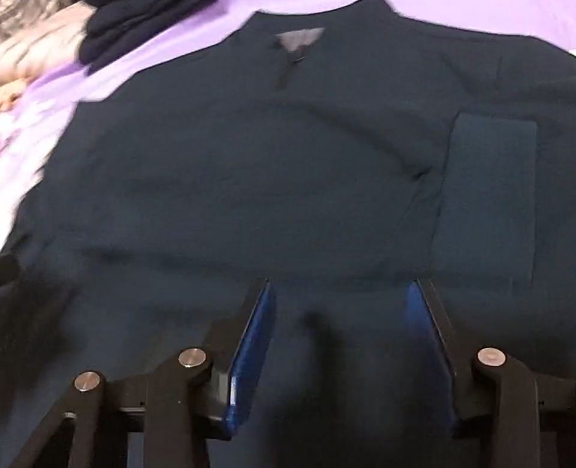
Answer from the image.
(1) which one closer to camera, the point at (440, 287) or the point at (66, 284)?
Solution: point at (440, 287)
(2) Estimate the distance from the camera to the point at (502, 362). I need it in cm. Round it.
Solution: 7
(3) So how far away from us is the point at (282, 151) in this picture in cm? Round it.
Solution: 22
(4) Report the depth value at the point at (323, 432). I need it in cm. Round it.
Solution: 13
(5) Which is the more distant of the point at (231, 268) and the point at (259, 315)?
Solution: point at (231, 268)
